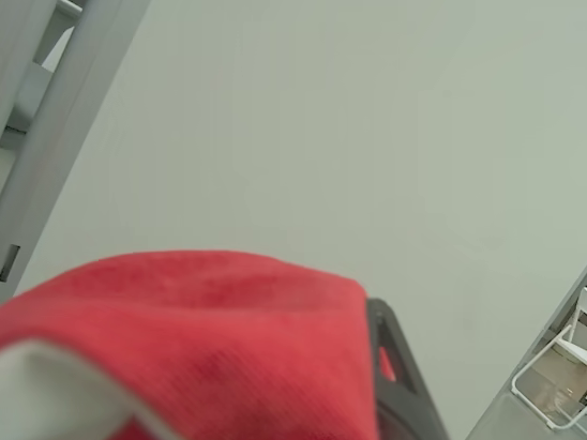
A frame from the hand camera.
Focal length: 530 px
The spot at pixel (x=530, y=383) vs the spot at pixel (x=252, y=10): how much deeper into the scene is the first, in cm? 251.9 centimetres
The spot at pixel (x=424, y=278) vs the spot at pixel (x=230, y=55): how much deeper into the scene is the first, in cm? 28.2 centimetres
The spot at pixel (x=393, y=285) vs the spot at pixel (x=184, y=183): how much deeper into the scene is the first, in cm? 21.9 centimetres
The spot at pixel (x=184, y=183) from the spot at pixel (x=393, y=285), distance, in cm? 34.7 centimetres
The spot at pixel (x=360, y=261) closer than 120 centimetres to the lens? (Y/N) Y
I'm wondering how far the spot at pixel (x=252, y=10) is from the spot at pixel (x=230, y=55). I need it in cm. 4.0 centimetres
